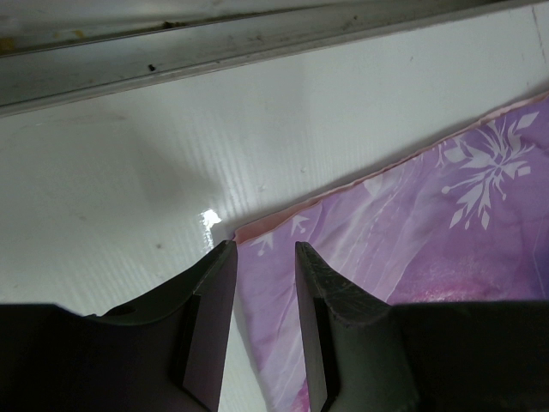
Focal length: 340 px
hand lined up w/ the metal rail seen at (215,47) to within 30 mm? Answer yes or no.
no
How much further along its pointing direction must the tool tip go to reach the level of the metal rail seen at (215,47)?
2.8 in along the approach axis.
